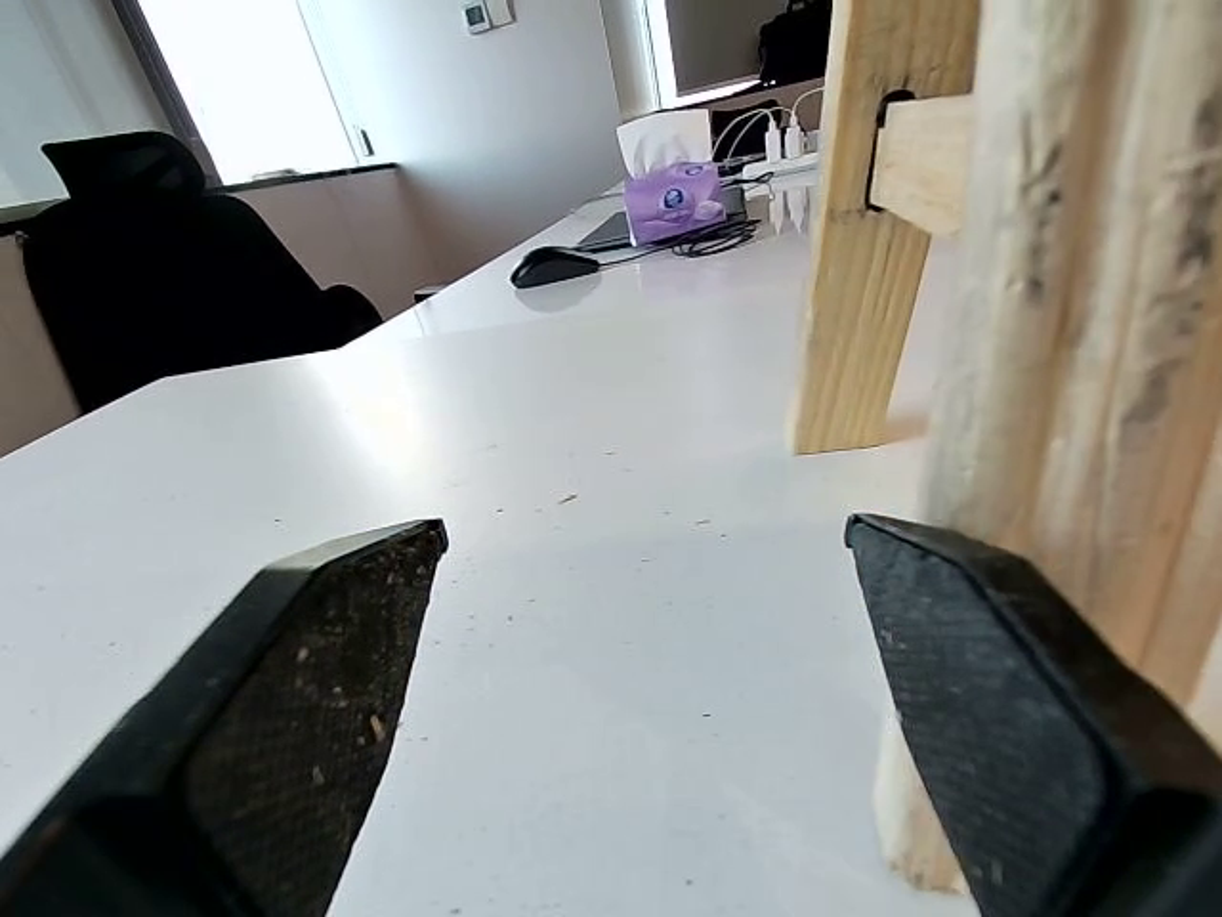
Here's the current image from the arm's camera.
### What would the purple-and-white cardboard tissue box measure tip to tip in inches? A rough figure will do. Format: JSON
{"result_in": 4}

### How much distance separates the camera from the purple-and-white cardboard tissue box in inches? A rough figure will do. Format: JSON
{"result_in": 27}

